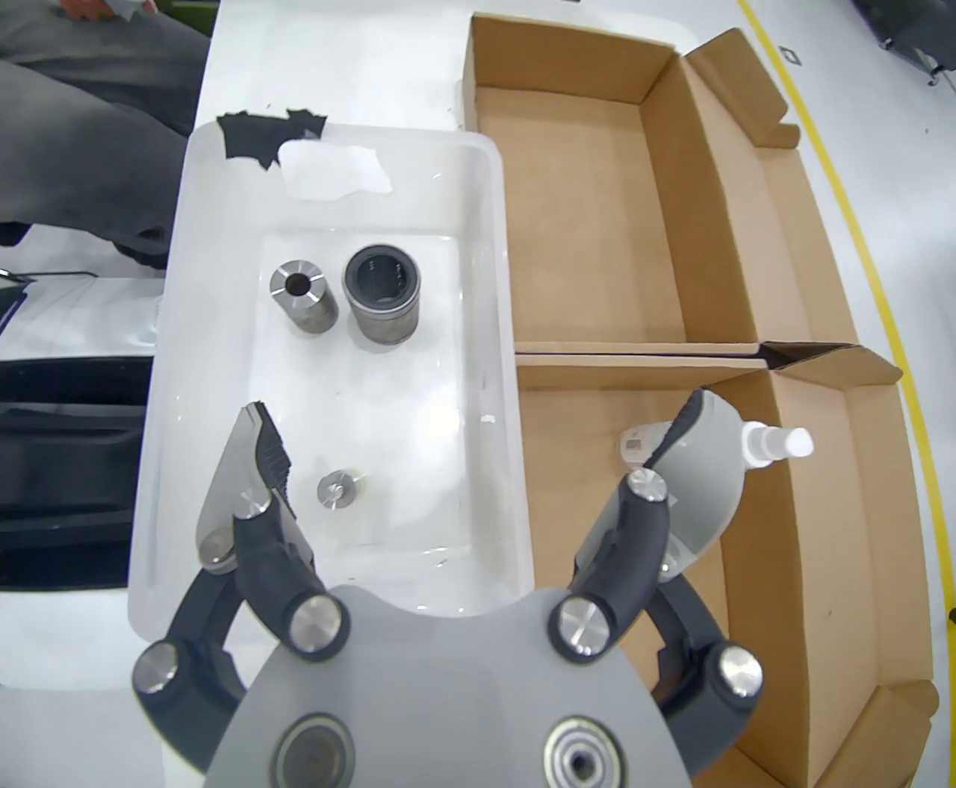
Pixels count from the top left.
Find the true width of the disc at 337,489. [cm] Somewhere near 2.6 centimetres.
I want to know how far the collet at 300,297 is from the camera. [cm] Somewhere near 24.7 centimetres.
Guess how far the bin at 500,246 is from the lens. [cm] It's 22.3 centimetres away.
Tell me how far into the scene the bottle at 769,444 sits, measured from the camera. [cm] It's roughly 18.1 centimetres from the lens.
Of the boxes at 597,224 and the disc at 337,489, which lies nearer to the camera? Looks like the disc.
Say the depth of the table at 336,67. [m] Maybe 0.352 metres.
